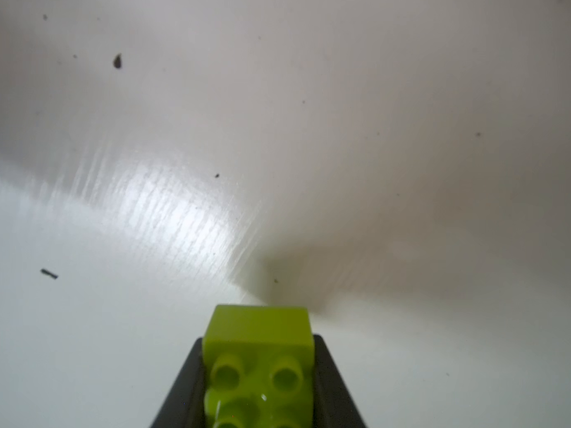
(1) Tell the distance of the fingers tips to the lime brick @ (x=257, y=340).
A: 2.3 cm
B: 1.1 cm
Solution: A
